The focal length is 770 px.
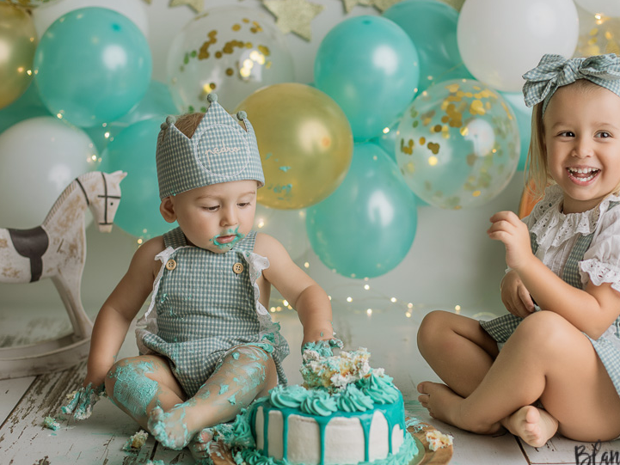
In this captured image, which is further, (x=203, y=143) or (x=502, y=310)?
(x=502, y=310)

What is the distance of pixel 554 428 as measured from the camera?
5.61ft

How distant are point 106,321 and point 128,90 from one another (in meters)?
0.87

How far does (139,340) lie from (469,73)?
5.00 ft

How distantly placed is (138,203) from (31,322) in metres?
0.77

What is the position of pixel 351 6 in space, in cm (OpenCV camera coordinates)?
(16, -90, 306)

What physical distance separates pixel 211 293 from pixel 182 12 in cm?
154

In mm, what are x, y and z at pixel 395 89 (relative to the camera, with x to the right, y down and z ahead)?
(284, -471, 2536)

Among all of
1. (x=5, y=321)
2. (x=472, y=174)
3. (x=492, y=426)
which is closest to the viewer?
(x=492, y=426)

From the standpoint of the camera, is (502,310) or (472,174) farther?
(502,310)

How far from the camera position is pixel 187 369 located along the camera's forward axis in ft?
6.25

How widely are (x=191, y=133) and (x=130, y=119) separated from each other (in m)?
0.98

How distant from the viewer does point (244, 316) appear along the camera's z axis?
1.99 meters

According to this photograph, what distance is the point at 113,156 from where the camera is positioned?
2.58 metres

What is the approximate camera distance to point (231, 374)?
1.79 metres

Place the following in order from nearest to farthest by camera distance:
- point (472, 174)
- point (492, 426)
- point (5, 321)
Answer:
point (492, 426)
point (472, 174)
point (5, 321)

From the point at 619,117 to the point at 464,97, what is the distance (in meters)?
0.75

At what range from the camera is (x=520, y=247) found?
1628 millimetres

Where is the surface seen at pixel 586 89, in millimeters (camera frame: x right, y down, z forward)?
(645, -333, 1768)

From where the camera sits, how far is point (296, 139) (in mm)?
2325

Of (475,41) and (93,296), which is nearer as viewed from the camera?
(475,41)

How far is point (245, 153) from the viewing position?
1904 millimetres

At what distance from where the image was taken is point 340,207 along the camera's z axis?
2.61 metres
